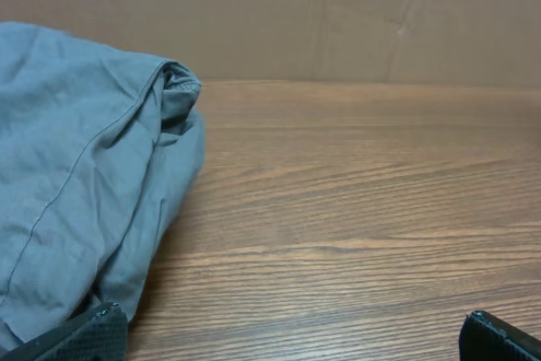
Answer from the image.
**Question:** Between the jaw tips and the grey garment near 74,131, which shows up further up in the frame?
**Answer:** The grey garment near 74,131.

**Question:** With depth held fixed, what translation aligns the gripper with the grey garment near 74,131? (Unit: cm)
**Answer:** 12.8 cm left / 1.7 cm up.

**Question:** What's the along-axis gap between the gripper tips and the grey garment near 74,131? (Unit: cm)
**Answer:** 12.9 cm.

